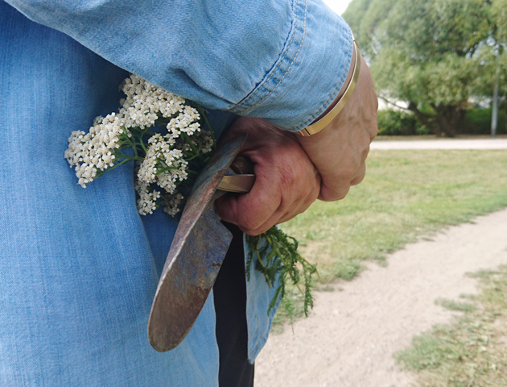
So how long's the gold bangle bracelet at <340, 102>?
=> 6.3cm
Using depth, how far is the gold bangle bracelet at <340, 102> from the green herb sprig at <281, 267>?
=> 16.7cm
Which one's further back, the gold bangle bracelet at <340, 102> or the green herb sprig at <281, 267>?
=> the green herb sprig
